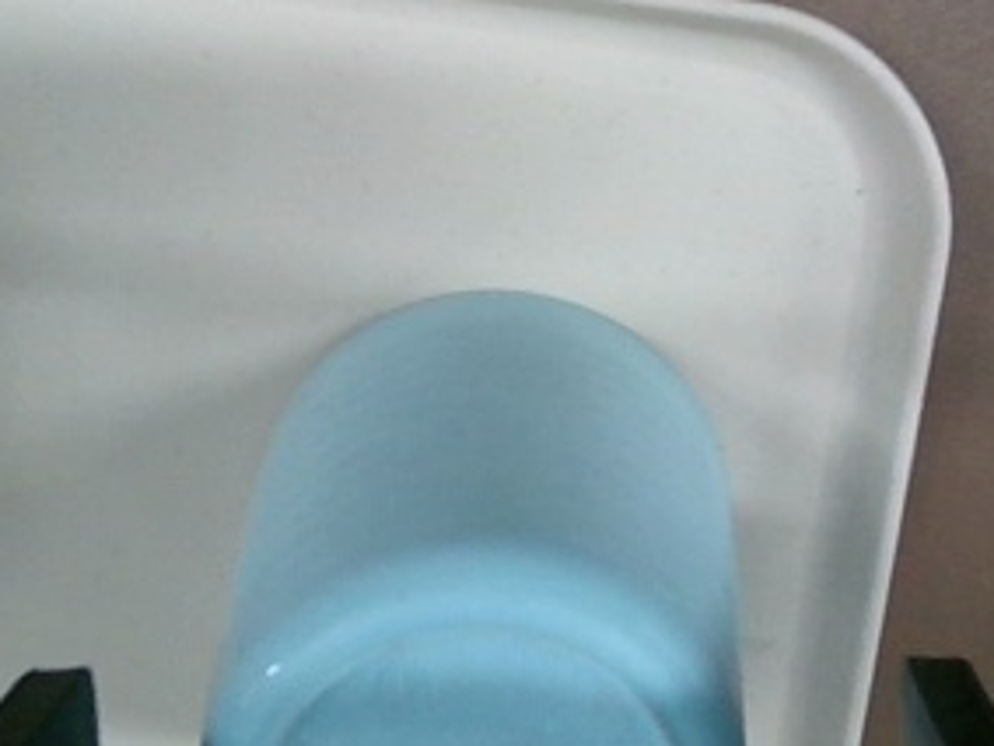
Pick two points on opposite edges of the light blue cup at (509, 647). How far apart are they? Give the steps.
Physical size ≈ 5.3 cm
Edges: (225, 647), (736, 647)
Size in pixels = 736 - 225 = 511 px
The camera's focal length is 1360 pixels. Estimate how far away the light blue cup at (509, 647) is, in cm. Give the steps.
Distance from the camera = focal length · physical size / size in pixels = 1360 · 5.3 / 511 = 14.1 cm
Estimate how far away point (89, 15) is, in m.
0.20
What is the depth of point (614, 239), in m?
0.21
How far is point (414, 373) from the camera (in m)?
0.19
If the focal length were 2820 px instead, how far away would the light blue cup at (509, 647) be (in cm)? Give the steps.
Distance from the camera = focal length · physical size / size in pixels = 2820 · 5.3 / 511 = 29.2 cm
